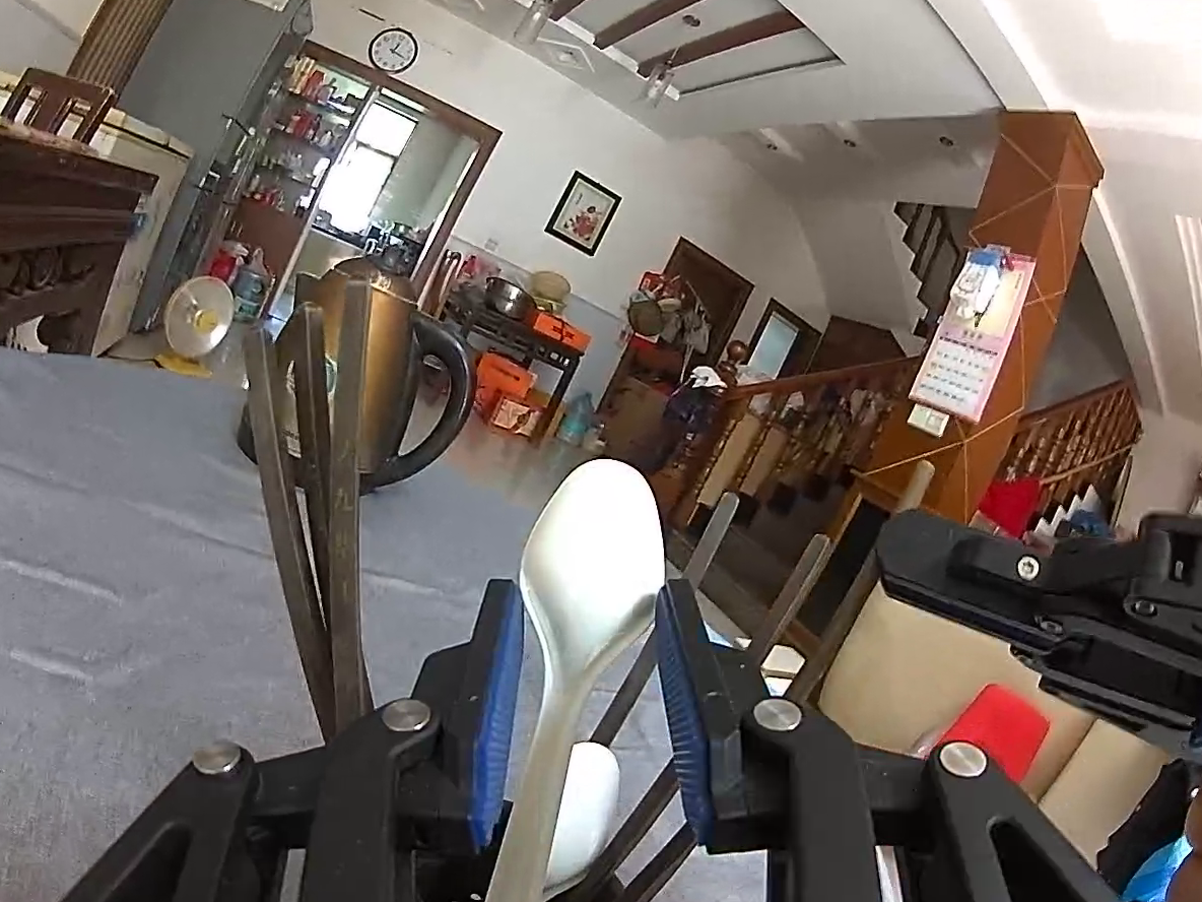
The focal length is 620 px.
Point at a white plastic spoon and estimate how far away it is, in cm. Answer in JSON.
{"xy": [592, 559], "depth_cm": 12.8}
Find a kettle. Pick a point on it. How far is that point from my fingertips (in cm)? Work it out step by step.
Where the fingertips would meet: at (581, 601), depth ≈ 13.1 cm
Kettle: at (400, 334), depth ≈ 56.0 cm
Ahead = object depth - fingertip depth = 56.0 - 13.1 = 42.9 cm
Right of the fingertips ≈ -17.0 cm
Down from the fingertips ≈ -13.2 cm
Distance = √(ahead² + right² + down²) = √(42.9² + (-17.0)² + (-13.2)²) = 48.0 cm
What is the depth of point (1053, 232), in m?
1.883
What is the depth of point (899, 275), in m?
4.862
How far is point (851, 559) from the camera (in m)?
2.290
